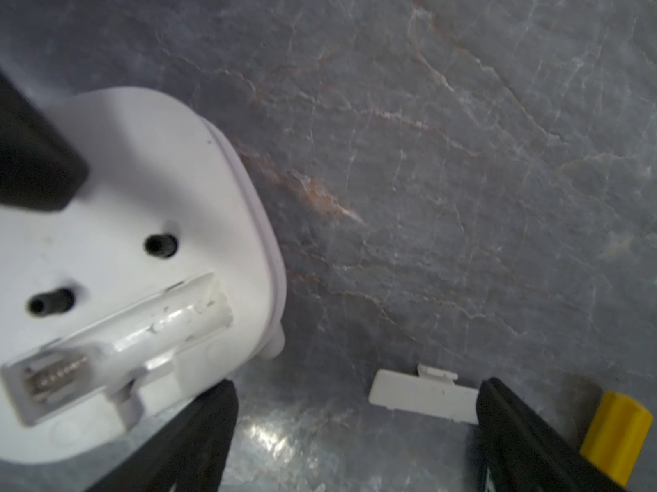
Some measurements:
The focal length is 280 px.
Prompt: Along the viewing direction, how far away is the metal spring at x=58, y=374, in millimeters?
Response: 80

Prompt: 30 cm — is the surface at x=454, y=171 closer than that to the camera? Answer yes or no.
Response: Yes.

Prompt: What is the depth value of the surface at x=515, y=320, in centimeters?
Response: 13.2

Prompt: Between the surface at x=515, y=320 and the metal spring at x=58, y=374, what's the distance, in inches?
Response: 6.8

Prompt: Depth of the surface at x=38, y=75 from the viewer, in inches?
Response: 4.7

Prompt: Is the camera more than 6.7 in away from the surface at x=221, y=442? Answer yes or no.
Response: No.

